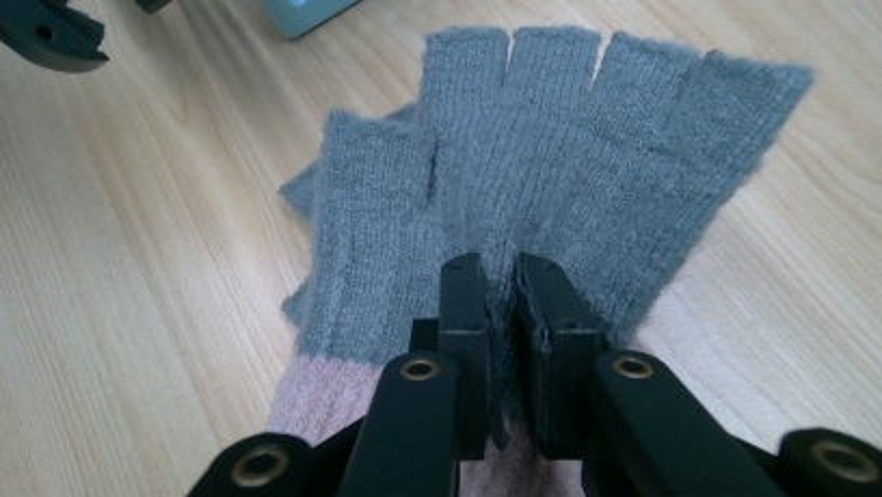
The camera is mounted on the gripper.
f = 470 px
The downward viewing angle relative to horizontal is 72°.
